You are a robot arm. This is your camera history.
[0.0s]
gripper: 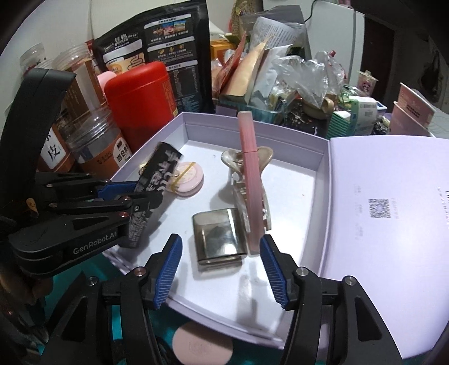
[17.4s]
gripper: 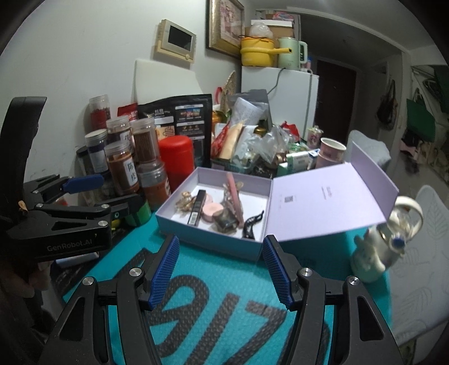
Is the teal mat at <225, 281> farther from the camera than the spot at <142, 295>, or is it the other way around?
The teal mat at <225, 281>
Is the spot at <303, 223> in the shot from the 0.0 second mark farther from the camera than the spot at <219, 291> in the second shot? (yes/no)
No
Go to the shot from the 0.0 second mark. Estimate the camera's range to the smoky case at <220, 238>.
14.2 centimeters
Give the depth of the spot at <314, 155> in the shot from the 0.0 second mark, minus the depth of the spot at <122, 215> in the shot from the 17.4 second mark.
7.1 centimeters
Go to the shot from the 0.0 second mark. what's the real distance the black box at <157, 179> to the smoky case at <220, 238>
8.5 centimeters
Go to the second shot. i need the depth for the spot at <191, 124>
50.6 centimeters
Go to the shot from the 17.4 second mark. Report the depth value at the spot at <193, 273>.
28.9 centimeters
